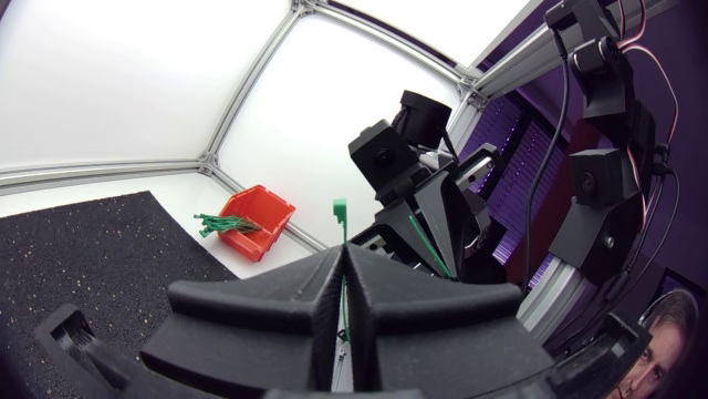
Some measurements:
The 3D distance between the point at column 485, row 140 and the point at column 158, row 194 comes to 270.7 cm.
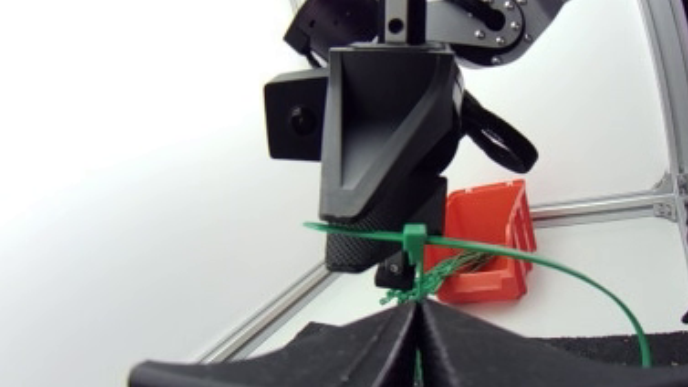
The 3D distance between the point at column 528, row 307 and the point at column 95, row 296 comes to 64.4 cm.
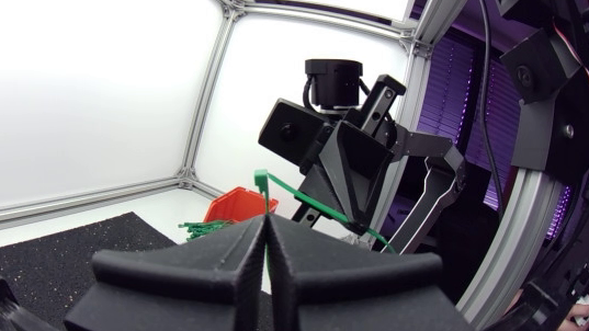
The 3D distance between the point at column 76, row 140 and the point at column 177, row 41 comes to 45.5 cm.
